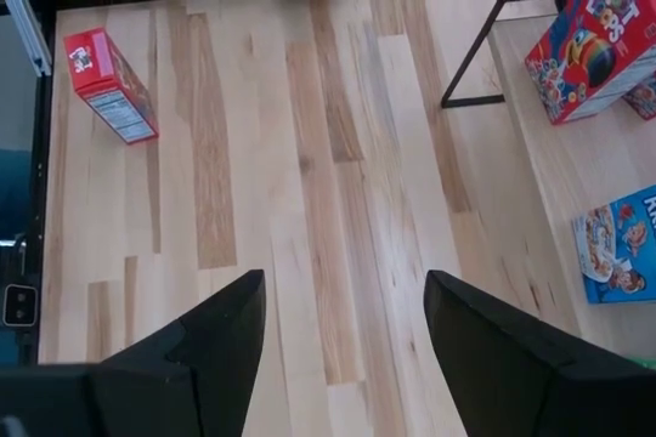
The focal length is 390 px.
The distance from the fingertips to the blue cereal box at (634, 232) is 0.263 m.
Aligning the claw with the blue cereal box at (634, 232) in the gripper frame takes 0.211 m right and 0.045 m down.
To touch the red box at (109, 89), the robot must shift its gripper 0.220 m left, 0.041 m up and 0.333 m forward.
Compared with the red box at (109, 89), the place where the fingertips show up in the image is lower.
